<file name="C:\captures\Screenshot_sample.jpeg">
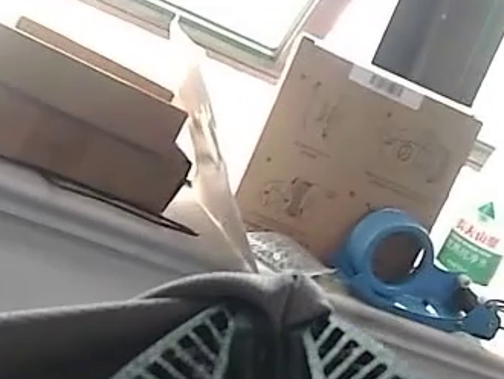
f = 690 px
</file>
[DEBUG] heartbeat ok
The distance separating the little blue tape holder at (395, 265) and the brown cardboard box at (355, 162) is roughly 12.5 cm.
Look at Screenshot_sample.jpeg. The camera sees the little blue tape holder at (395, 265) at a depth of 77.8 cm.
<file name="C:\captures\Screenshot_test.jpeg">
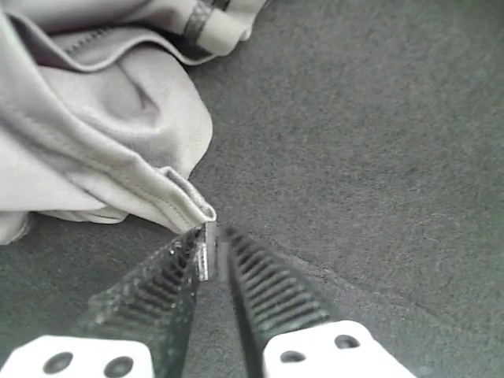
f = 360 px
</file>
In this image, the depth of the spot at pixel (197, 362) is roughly 18.5 cm.
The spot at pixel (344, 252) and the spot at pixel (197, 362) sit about 9.4 cm from each other.
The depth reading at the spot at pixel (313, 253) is 17.9 cm.
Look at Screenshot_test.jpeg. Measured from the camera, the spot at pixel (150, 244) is 16.7 cm away.
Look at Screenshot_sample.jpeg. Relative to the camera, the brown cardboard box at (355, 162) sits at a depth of 77.9 cm.
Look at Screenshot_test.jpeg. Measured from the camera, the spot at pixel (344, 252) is 17.9 cm away.
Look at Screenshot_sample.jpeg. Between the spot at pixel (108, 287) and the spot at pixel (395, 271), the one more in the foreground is the spot at pixel (108, 287).
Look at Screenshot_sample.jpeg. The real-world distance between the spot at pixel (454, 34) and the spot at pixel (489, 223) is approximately 24.6 cm.
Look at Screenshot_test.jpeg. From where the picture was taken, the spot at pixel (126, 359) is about 7.1 cm away.
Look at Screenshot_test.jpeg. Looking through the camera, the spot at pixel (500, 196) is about 17.2 cm away.
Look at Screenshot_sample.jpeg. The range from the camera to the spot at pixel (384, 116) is 76.8 cm.
